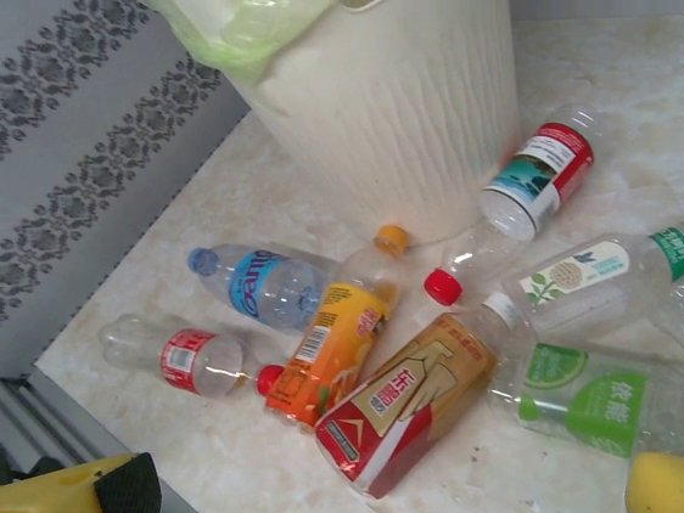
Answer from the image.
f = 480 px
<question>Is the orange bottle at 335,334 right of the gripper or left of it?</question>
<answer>left</answer>
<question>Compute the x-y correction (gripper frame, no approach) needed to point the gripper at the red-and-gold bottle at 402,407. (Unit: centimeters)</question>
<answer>right 0.9 cm, down 14.5 cm</answer>
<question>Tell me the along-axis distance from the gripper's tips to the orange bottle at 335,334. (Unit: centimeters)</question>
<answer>approx. 27.9 cm</answer>
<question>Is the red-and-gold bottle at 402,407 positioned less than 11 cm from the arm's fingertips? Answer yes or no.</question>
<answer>no</answer>
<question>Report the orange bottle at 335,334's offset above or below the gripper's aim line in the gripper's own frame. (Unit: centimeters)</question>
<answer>down 13.1 cm</answer>
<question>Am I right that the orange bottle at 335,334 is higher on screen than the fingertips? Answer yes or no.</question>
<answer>yes</answer>
